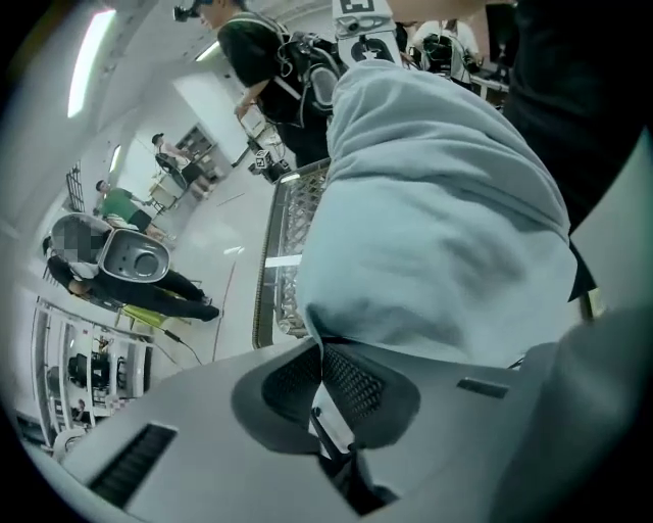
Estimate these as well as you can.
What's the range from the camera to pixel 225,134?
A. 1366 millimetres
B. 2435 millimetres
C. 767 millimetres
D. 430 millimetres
B. 2435 millimetres
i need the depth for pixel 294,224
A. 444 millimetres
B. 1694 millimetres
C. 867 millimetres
A. 444 millimetres
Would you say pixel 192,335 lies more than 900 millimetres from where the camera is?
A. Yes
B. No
A. Yes
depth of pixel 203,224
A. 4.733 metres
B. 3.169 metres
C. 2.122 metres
C. 2.122 metres
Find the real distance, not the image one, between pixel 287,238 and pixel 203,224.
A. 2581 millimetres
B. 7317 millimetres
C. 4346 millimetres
A. 2581 millimetres
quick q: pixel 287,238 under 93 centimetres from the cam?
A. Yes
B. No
A. Yes
